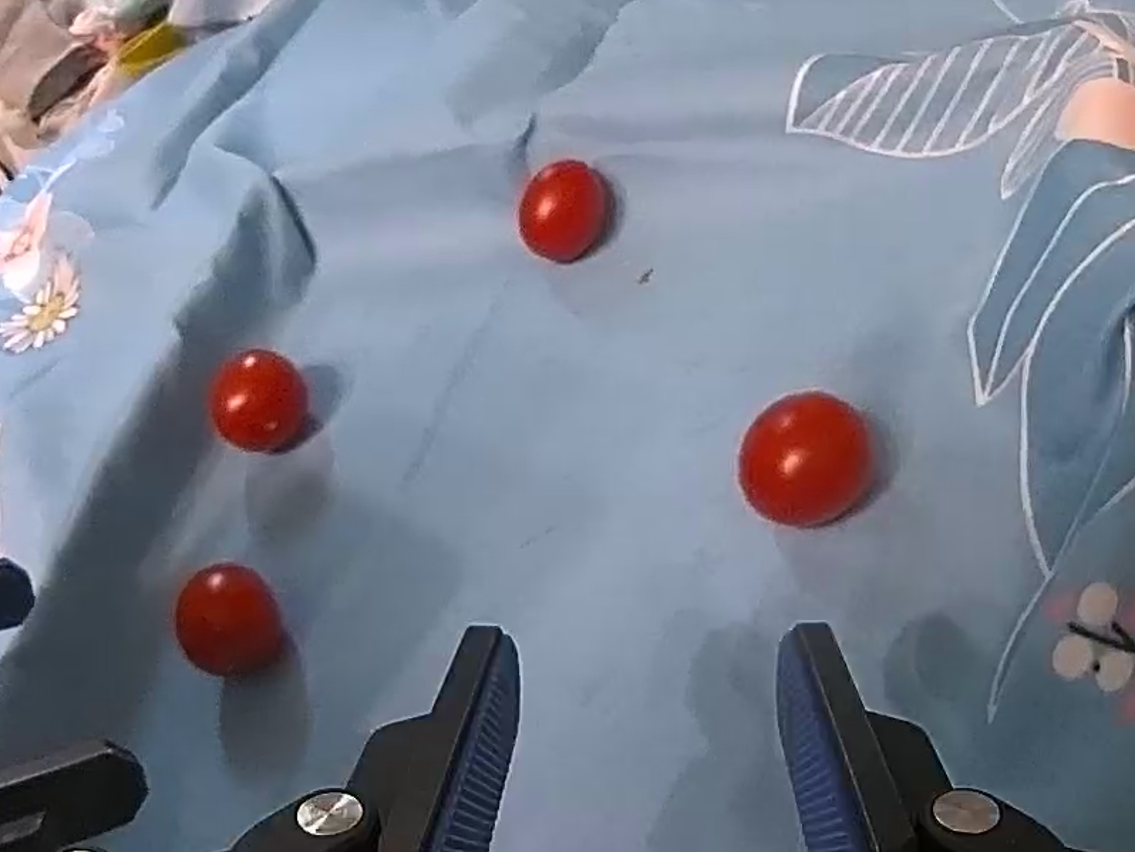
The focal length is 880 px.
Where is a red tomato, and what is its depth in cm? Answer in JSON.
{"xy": [805, 457], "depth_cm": 17.5}
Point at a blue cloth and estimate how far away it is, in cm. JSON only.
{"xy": [963, 111], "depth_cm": 22.5}
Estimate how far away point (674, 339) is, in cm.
23.2
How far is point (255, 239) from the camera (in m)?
0.283
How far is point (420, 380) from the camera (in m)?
0.252
